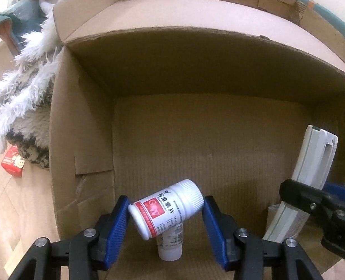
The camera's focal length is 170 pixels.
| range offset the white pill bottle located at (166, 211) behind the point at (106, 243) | 3.2 centimetres |
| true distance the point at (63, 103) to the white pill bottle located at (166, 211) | 8.8 centimetres |
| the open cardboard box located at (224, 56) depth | 10.7 centimetres |
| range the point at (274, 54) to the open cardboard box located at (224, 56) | 3.7 centimetres |
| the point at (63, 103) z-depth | 8.3 centimetres |
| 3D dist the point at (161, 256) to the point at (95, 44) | 18.8 centimetres |
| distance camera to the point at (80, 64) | 10.0 centimetres |
